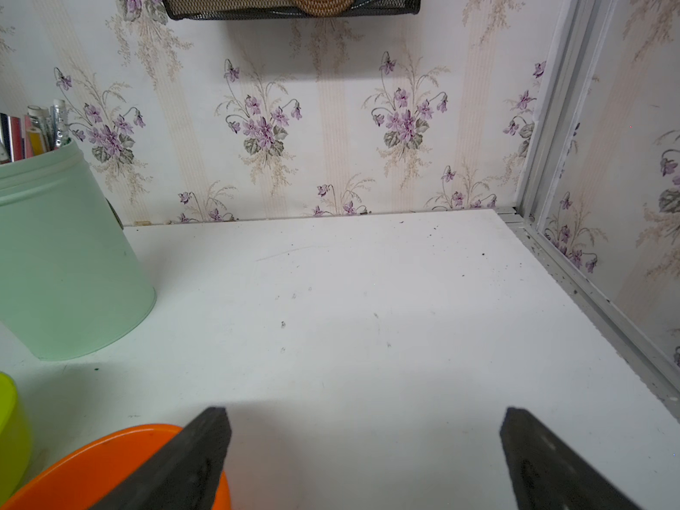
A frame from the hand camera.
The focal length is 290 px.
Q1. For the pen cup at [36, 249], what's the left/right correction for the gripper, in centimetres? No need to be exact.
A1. Left 24 cm

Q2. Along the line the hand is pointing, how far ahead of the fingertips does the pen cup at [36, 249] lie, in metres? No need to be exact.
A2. 0.13 m

